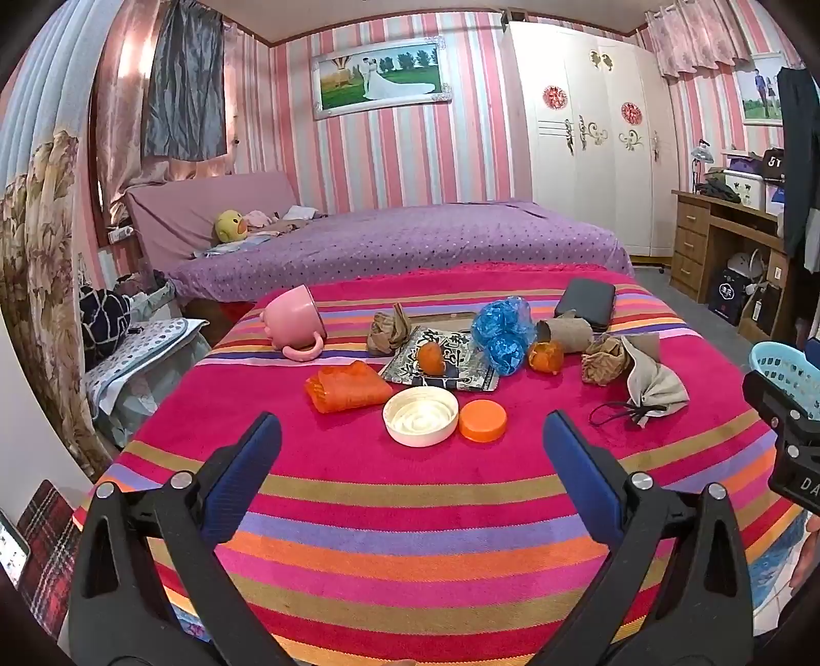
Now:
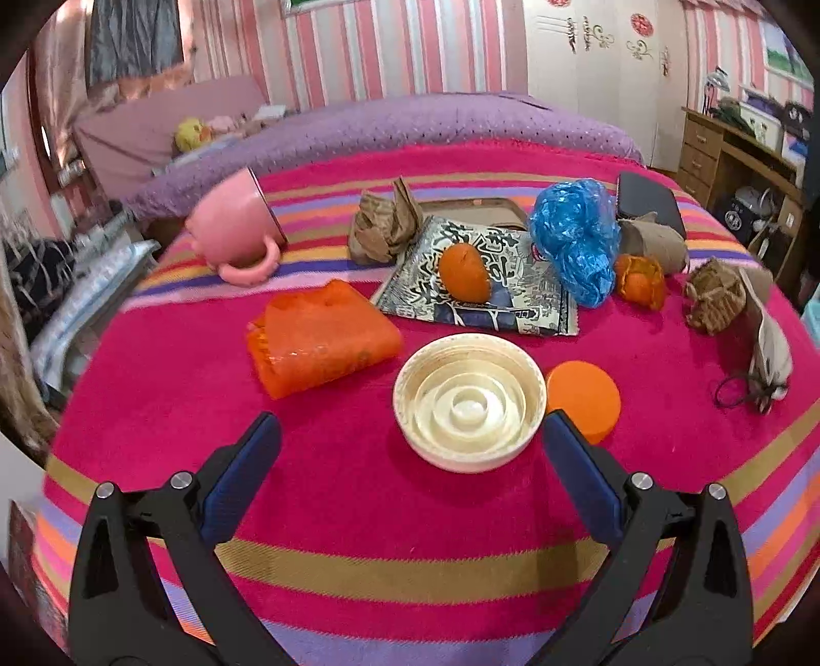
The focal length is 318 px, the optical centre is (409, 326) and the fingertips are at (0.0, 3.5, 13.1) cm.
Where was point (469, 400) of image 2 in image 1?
[421, 418]
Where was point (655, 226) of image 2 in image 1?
[567, 320]
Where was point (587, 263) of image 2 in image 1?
[501, 349]
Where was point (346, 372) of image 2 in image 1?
[362, 405]
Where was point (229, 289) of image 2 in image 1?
[287, 362]
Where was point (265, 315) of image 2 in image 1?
[317, 376]
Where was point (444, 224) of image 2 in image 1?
[425, 331]
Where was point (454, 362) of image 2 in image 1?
[416, 401]
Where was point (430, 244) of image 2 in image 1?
[415, 343]
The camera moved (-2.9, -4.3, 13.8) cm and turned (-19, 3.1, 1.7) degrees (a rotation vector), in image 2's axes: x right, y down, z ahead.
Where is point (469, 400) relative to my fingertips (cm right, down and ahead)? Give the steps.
Same point in image 1: (421, 418)
Lens distortion: small
With the camera's turn undone = (421, 418) rotated by (19, -3.1, -1.7) degrees = (405, 310)
Shift in y = 310 - 400 = -90 px
Pixels from centre = 310 - 326 = -16 px
Depth = (focal length * move down - pixels from centre * move ahead) / shift = (318 * (-4.3) - (-16) * 13.8) / (-90) = (-1367.4 - (-220.8)) / (-90) = -1146.6 / (-90) = 12.7 cm
Right of the camera = (x - centre x) * depth / focal length = (469 - 409) * 12.7 / 318 = 2.4 cm
Down from the camera = (y - centre y) * depth / focal length = (400 - 326) * 12.7 / 318 = 3.0 cm
Offset = (right, down, depth) - fingertips = (2.4, 3.0, 12.7) - (0.0, 3.5, 13.1) = (2.4, -0.5, -0.4) cm
Between the fingers? maybe
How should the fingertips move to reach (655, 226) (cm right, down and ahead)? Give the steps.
Same point in image 1: (567, 320)
Lens distortion: too large to triangulate
Depth by eye ~ 17.7 cm
Right of the camera ~ 18.6 cm
Down from the camera ~ -7.6 cm
Offset = (right, down, depth) - fingertips = (18.6, -7.6, 17.7) - (0.0, 3.5, 13.1) = (18.6, -11.1, 4.6) cm
Between the fingers? no
